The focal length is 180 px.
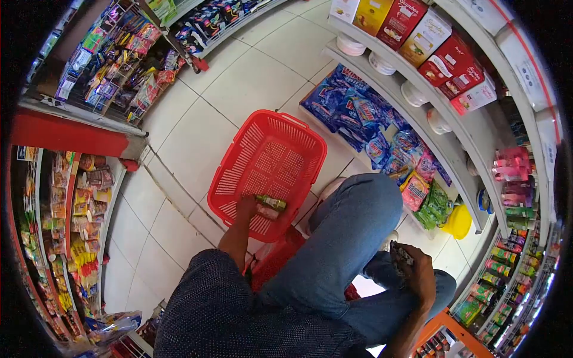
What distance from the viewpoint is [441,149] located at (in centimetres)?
39.5

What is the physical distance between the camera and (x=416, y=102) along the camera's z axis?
370 mm

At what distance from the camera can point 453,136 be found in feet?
1.239

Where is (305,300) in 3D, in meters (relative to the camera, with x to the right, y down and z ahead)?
(0.035, 0.229, 0.316)

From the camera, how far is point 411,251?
345mm

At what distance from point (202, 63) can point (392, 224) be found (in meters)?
1.050

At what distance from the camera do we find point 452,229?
62.6cm

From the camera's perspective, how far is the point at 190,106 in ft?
2.658

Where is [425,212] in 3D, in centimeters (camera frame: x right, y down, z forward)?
(58.2, 11.2, 61.1)

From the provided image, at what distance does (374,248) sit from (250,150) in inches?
22.87

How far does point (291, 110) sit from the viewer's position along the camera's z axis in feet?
2.564

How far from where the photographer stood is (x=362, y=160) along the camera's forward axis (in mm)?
693

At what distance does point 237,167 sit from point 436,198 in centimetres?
85.2

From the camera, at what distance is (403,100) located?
1.312 feet

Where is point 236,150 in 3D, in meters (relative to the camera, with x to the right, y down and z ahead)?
(-0.178, -0.122, 0.618)
